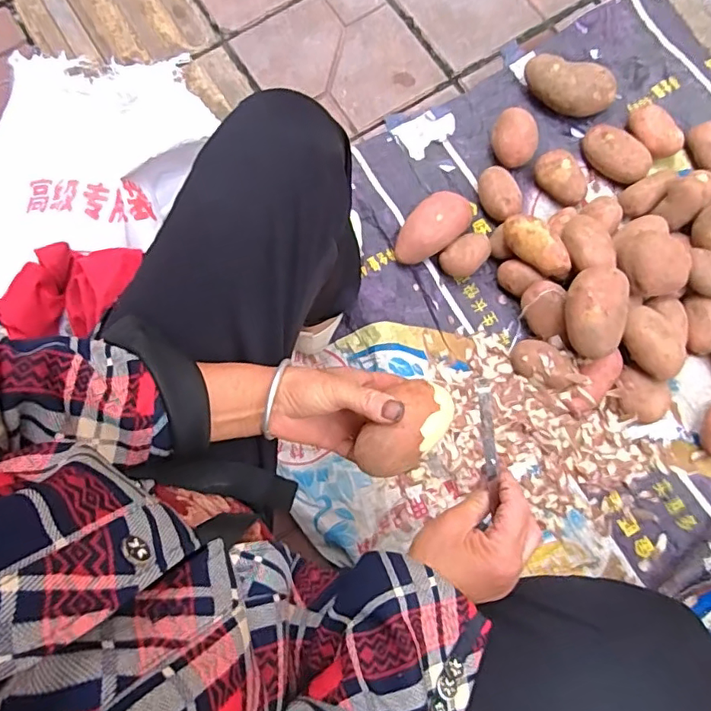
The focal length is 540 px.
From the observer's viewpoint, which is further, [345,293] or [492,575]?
[345,293]

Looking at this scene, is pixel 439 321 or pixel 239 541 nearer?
pixel 239 541

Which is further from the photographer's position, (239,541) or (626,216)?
(626,216)

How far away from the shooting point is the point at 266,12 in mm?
991

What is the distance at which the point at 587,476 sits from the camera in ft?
2.594

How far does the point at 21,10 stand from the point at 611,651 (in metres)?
1.324

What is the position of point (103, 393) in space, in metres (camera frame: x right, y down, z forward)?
(-0.178, 0.027, 0.380)

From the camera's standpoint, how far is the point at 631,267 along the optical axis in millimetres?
762

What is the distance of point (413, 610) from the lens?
1.291ft

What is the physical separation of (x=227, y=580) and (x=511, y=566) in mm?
213

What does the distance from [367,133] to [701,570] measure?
0.829 metres

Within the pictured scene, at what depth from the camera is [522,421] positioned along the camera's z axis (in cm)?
80.4

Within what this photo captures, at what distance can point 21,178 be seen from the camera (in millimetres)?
909

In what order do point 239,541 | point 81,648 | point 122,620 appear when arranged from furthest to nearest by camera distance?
1. point 239,541
2. point 122,620
3. point 81,648

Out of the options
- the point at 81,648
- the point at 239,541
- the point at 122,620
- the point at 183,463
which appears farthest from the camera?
the point at 183,463

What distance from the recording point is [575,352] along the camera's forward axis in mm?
797

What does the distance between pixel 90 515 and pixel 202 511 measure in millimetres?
175

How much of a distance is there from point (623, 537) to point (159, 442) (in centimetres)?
67.7

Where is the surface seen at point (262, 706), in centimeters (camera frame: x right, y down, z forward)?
(-5.2, 19.7, 30.2)

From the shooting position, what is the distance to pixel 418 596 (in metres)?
0.396

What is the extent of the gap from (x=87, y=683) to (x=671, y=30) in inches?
47.33

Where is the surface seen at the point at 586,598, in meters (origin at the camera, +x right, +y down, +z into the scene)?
(0.198, 0.208, 0.461)

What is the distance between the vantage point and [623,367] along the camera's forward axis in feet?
2.603
